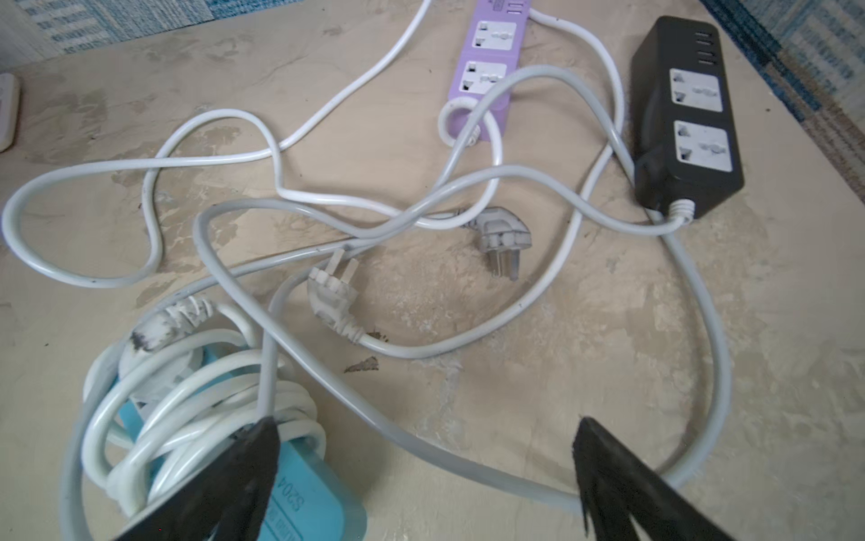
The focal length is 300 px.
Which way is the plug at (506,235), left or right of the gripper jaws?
right
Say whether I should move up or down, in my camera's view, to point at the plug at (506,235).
up
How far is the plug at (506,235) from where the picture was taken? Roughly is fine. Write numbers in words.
twenty centimetres
